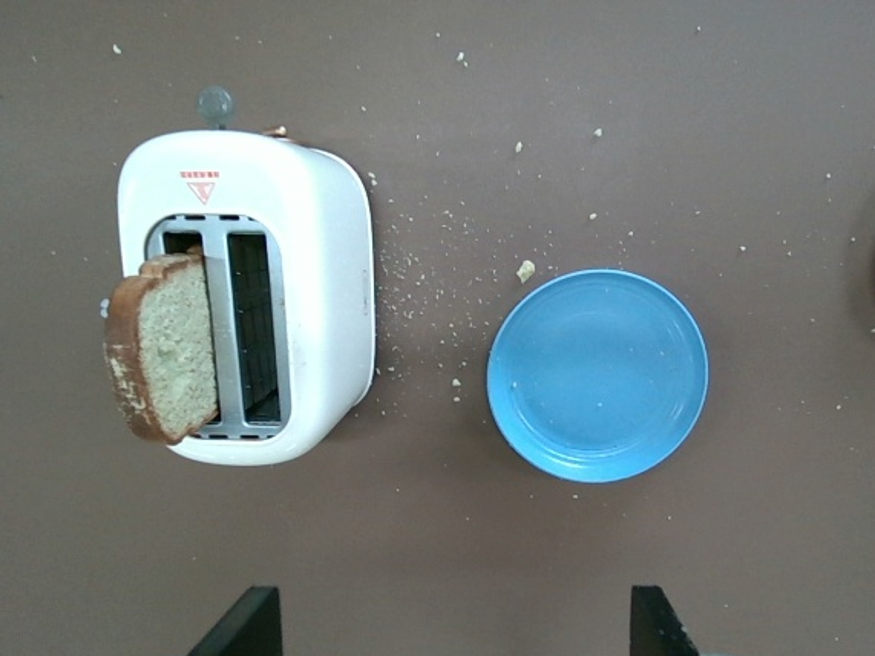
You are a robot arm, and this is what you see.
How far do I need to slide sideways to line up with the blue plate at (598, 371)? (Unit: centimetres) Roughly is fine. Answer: 10 cm to the right
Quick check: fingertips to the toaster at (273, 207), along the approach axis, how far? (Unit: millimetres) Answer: approx. 216 mm
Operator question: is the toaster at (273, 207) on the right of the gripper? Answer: no
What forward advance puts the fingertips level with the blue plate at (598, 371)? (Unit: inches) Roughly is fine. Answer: approx. 15 in
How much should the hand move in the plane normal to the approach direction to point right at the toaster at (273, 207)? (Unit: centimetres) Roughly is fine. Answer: 13 cm to the left and 15 cm up
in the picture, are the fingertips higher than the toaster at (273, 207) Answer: no
